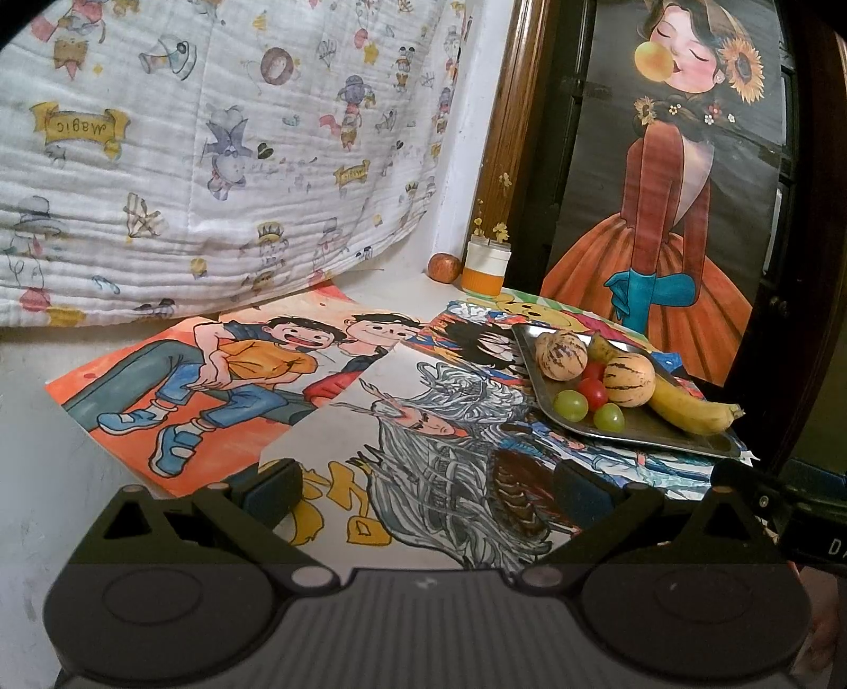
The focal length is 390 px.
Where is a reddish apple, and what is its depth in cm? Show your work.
Location: (442, 268)
Edges: (428, 263), (459, 273)
Size in the image = √((459 - 428)² + (273 - 263)²) = 33 px
Physical size ≈ 6.5 cm
Depth = focal length · physical size / size in the image = 390 · 6.5 / 33 = 76.8 cm
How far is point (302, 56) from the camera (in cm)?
24.6
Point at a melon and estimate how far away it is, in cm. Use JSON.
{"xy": [630, 374], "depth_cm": 32.6}
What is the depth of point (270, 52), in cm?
21.8
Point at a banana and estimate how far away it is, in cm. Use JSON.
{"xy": [701, 417], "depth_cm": 28.5}
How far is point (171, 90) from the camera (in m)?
0.167
